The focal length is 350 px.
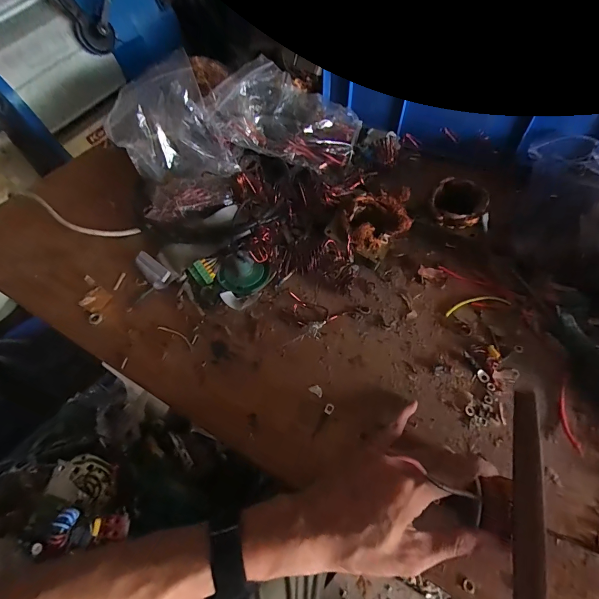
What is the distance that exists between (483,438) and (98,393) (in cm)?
65.7

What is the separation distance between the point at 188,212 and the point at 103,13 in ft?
1.809

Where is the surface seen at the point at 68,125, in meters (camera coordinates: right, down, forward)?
(-0.509, -0.383, 0.768)

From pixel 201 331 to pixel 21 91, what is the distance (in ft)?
2.178

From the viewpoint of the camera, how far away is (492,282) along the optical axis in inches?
16.91

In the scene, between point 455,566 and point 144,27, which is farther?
point 144,27

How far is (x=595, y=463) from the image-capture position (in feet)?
1.036

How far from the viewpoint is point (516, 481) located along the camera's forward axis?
25.5 centimetres

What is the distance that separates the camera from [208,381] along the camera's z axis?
376 mm

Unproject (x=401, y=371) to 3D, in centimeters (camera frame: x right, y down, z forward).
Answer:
(10.9, 7.7, 37.2)

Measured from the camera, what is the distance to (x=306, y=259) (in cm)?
44.2

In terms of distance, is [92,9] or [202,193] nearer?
[202,193]

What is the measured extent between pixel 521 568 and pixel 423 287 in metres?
0.278

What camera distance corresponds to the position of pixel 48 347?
951mm

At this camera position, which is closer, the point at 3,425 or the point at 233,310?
the point at 233,310

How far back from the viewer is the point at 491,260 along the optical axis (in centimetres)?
44.1

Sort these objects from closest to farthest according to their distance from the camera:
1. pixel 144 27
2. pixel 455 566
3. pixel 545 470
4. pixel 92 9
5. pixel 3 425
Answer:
pixel 455 566 → pixel 545 470 → pixel 92 9 → pixel 144 27 → pixel 3 425

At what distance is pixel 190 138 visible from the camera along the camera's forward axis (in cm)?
46.8

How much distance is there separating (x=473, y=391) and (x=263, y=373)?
0.718ft

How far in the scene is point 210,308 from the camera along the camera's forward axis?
0.418m

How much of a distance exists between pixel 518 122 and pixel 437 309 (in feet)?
1.057

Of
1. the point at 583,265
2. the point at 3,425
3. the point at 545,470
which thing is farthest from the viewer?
the point at 3,425

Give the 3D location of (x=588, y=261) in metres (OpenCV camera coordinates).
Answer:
(0.333, -0.043, 0.400)
